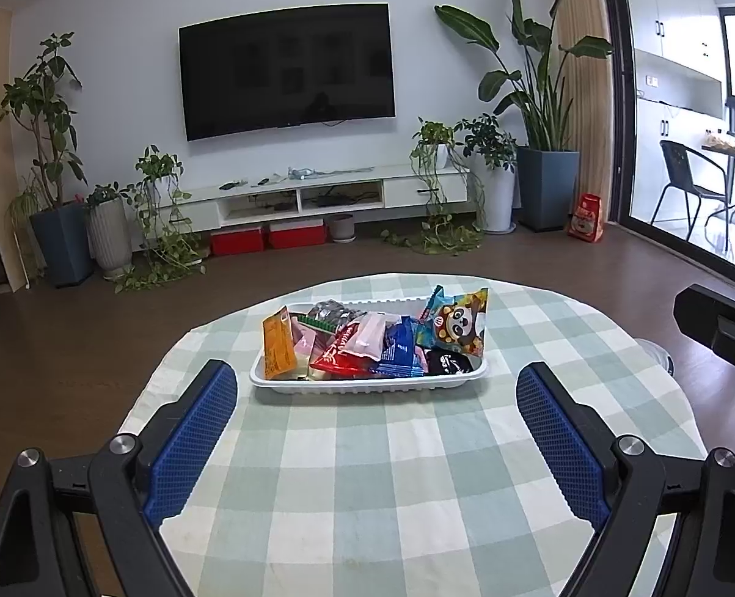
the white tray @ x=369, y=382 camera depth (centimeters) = 44.2
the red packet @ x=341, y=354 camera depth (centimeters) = 47.6
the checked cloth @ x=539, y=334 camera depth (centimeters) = 54.4
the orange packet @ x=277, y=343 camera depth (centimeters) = 49.5
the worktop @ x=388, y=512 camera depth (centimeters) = 31.3
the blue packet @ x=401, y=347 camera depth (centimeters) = 47.7
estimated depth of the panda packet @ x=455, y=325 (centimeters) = 47.9
